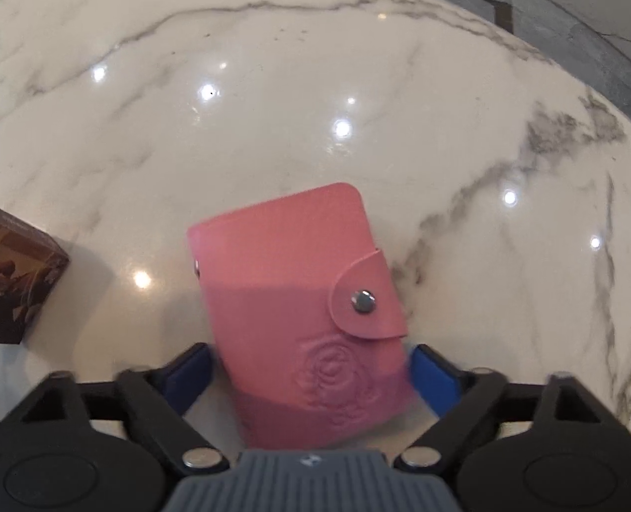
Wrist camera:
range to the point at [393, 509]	44 mm.
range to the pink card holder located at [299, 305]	137 mm.
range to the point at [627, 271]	209 mm.
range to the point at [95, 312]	166 mm.
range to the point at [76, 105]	186 mm.
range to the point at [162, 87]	194 mm.
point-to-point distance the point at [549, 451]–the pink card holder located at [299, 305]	99 mm.
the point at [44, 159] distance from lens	177 mm.
